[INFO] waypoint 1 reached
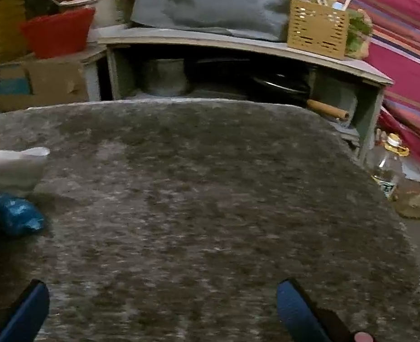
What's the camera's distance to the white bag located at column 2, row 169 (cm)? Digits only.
15.6
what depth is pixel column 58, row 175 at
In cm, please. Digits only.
24.2
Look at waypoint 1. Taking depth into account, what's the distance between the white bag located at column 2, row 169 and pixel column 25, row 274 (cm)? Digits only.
7.7
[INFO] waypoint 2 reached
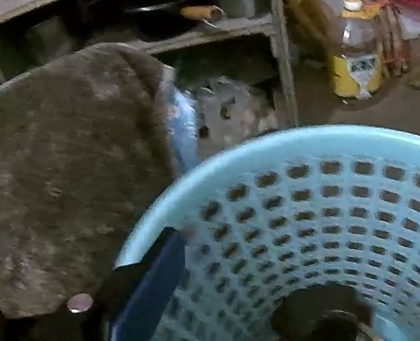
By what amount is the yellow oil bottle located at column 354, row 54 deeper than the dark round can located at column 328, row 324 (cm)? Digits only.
59.8
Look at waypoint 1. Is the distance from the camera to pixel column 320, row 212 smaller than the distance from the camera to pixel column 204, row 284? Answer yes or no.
No.
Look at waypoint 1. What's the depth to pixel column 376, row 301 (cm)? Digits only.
15.6
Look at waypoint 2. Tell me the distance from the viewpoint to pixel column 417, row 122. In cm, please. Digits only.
90.2
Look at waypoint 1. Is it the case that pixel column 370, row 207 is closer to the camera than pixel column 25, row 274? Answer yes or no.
No.
